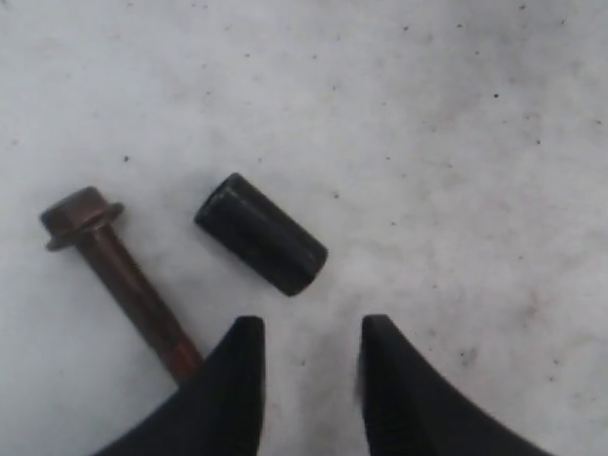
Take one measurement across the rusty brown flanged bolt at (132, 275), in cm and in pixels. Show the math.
True size ≈ 4.8 cm
Endpoints: (61, 201), (183, 329)
Size in pixels = sqrt((183 - 61)^2 + (329 - 201)^2) = 177 px
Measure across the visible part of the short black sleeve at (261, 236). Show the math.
True size ≈ 1.7 cm
Endpoints: (242, 261), (282, 211)
Size in pixels = sqrt((282 - 242)^2 + (261 - 211)^2) = 64 px
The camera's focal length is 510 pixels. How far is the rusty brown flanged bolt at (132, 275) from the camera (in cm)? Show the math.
Depth = focal length * true size / size in pixels = 510 * 4.8 / 177 = 13.8 cm
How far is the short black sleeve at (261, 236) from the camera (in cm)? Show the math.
Depth = focal length * true size / size in pixels = 510 * 1.7 / 64 = 13.5 cm
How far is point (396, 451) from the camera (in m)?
0.087
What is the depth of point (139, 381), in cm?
15.2
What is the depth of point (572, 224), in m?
0.172
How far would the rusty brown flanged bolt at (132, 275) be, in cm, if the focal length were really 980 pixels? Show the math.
Depth = focal length * true size / size in pixels = 980 * 4.8 / 177 = 26.6 cm
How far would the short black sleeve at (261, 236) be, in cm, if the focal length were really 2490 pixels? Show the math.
Depth = focal length * true size / size in pixels = 2490 * 1.7 / 64 = 66.1 cm
